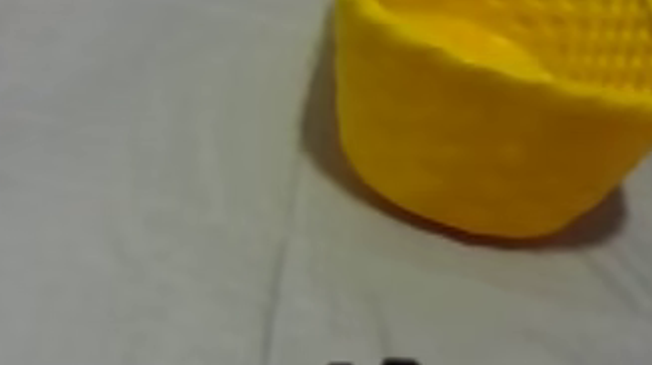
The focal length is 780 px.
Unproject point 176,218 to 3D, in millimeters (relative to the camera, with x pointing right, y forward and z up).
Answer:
(-67, 345, -16)

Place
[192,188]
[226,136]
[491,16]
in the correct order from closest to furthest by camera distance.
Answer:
[192,188]
[226,136]
[491,16]

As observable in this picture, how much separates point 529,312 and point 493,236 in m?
0.05

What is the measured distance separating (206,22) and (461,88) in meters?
0.20

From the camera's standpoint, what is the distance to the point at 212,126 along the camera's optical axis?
0.39 meters

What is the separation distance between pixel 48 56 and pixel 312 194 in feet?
0.55

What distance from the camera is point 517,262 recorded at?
0.37 meters

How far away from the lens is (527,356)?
33.0cm

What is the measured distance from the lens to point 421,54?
300 mm

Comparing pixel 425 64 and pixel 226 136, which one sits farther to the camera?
pixel 226 136

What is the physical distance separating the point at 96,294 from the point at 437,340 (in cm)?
14.6

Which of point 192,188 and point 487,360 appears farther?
point 192,188

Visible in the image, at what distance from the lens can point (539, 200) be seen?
1.141 ft

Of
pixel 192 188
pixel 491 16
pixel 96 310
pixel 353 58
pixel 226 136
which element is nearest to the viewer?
pixel 96 310

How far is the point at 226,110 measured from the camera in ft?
1.32

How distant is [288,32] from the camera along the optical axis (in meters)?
0.46

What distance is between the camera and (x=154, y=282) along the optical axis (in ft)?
1.04

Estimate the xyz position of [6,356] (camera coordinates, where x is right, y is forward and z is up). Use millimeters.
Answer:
(-124, 277, -66)

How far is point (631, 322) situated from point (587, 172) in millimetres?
85

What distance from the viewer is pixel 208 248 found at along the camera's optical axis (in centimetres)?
33.6

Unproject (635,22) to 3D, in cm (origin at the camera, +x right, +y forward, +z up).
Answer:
(17.9, 42.1, 9.5)

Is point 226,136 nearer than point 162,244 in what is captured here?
No

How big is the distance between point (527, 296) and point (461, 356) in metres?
0.05
